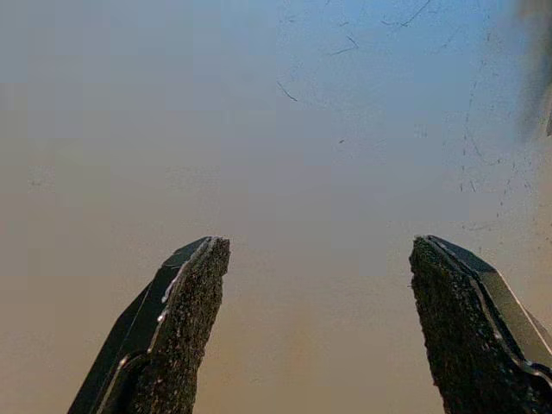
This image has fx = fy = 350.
Comparing how far the spot at pixel (404, 206) and the spot at pixel (38, 141) are from the camera, the nearer is the spot at pixel (38, 141).
Looking at the spot at pixel (325, 17) and the spot at pixel (59, 222), the camera sits closer to the spot at pixel (325, 17).
Straight-line distance, the spot at pixel (92, 228) to the spot at pixel (530, 176): 345 millimeters.
Measured in 3D, the distance from the spot at pixel (325, 17) to the spot at pixel (415, 188) is 141 millimeters.
Seen from the camera, the spot at pixel (530, 176) lies at a depth of 277 millimeters.
The estimated depth of the spot at pixel (92, 228) from the camera is 273 millimeters.
